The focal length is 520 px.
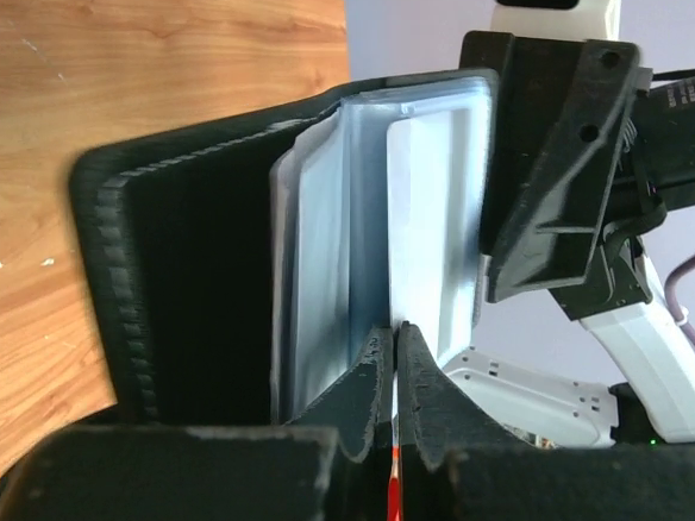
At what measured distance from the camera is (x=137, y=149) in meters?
0.09

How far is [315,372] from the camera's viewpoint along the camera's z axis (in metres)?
0.12

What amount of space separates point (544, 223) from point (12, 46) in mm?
263

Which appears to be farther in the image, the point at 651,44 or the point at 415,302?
the point at 651,44

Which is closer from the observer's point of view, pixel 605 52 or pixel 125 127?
pixel 605 52

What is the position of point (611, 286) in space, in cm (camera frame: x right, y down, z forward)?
(17.4, 1.7, 32.3)

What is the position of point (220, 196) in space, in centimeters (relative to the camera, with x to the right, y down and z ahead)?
(-2.5, -1.2, 10.4)

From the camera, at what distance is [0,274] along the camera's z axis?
26.5 cm

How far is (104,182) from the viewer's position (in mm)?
85

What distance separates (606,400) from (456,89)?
43.4cm

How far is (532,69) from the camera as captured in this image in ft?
0.71

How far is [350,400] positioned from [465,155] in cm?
9.5

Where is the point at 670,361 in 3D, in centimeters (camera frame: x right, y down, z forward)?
(24.7, 7.7, 36.7)

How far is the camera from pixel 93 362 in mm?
319

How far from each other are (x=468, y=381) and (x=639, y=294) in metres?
0.19

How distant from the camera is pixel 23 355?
27.9 centimetres

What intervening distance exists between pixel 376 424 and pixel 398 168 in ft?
0.23

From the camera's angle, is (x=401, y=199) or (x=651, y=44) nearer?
(x=401, y=199)

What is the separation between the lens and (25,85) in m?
0.27

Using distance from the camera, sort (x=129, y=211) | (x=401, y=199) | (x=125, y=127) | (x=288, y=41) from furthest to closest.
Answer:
(x=288, y=41) → (x=125, y=127) → (x=401, y=199) → (x=129, y=211)

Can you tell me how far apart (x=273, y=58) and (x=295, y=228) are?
0.43 m

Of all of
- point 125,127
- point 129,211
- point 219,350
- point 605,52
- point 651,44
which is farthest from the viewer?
point 651,44

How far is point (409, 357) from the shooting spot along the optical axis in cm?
11.0
